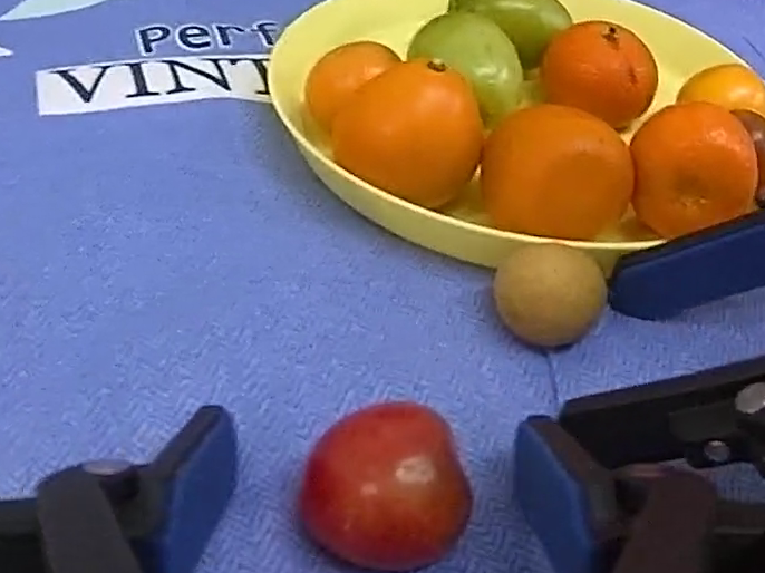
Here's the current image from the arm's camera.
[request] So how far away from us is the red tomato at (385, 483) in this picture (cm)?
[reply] Depth: 14.0 cm.
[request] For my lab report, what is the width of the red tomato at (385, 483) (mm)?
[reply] Something like 31 mm.
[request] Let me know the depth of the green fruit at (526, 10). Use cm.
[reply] Roughly 29.3 cm from the viewpoint.
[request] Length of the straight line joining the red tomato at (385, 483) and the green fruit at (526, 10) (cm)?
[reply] About 20.4 cm.
